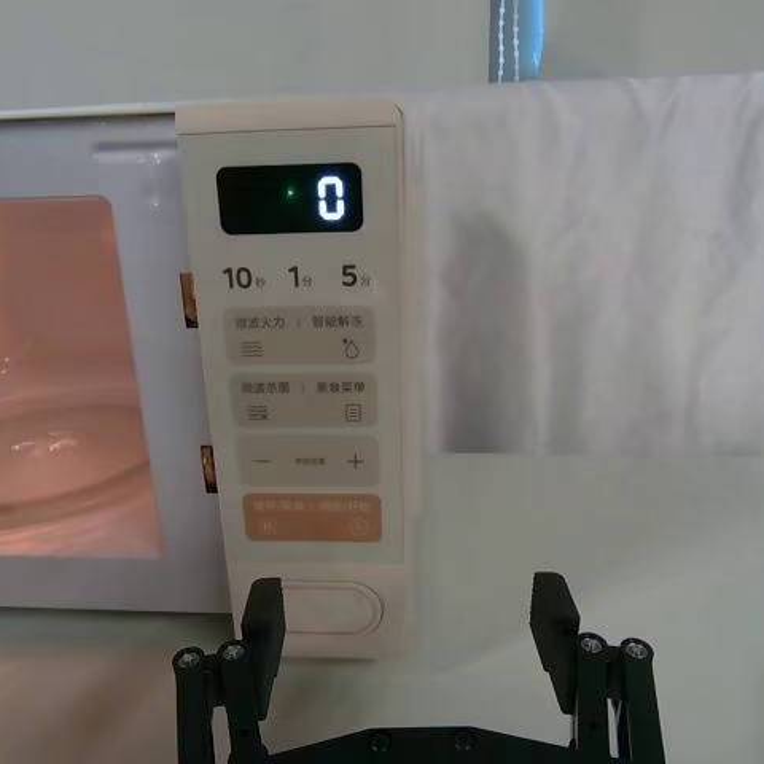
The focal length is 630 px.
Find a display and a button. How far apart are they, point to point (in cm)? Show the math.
Display: at (268, 198), depth ~ 22.9 cm
Button: at (344, 608), depth ~ 28.3 cm
Difference across the image ~ 17.1 cm
Depth difference = 28.3 - 22.9 = 5.4 cm
Distance = sqrt(difference across the image**2 + depth difference**2) = sqrt(17.1**2 + 5.4**2) = 17.9 cm
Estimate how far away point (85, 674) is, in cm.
30.2
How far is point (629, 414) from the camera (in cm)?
58.6
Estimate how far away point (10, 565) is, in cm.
31.5
